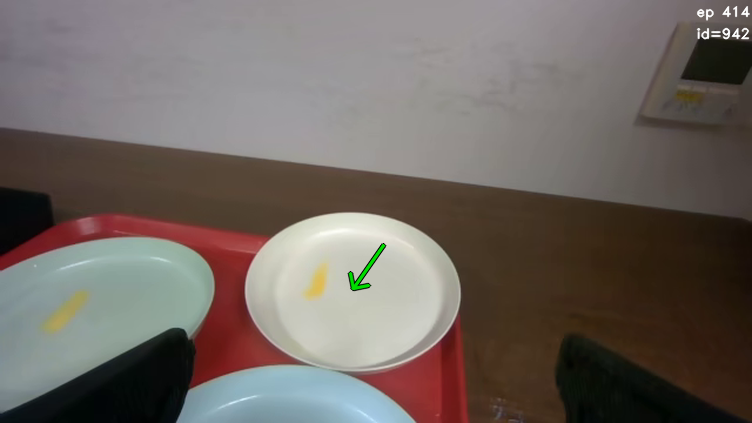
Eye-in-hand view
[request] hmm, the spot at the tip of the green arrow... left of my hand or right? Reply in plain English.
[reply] Left, as far as I can tell.
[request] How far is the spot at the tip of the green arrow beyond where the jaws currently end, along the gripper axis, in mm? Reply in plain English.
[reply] I'd say 221 mm.
